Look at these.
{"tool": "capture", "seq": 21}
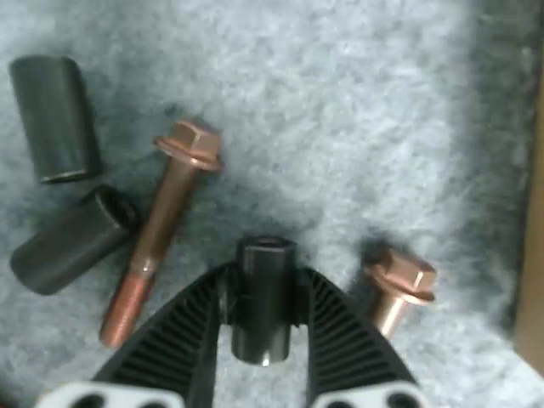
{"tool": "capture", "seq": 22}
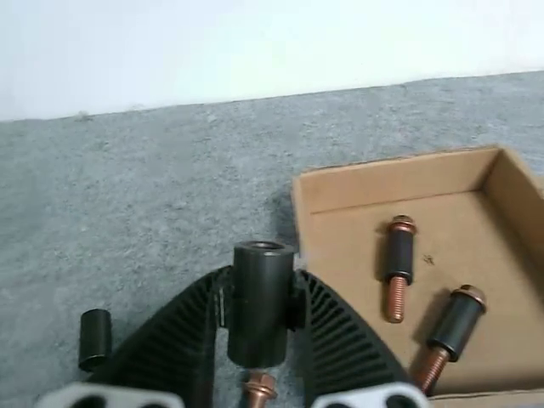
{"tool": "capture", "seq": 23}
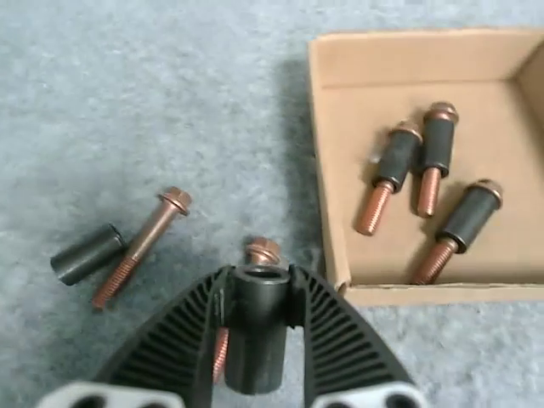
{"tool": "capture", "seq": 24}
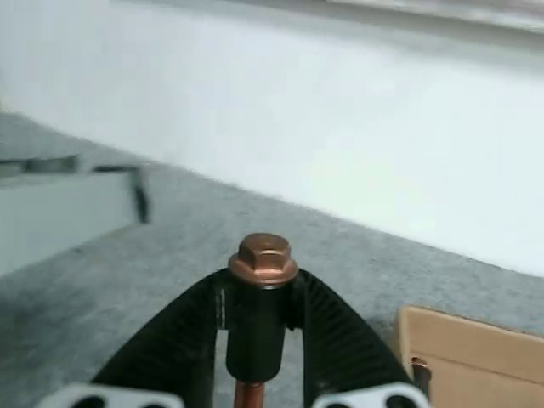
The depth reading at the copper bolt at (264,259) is 11 centimeters.
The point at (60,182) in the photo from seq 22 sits 37 centimeters from the camera.
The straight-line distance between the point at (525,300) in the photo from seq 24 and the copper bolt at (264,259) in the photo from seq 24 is 38 centimeters.
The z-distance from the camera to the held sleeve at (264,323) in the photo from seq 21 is 11 centimeters.
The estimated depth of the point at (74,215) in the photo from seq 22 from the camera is 33 centimeters.
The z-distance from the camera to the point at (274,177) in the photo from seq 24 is 51 centimeters.
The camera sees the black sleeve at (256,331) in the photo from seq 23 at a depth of 11 centimeters.
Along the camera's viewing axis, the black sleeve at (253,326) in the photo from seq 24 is 11 centimeters out.
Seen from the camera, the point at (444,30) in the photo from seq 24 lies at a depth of 37 centimeters.
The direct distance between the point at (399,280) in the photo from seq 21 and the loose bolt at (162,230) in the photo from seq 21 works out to 7 centimeters.
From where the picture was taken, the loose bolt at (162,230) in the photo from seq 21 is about 11 centimeters away.
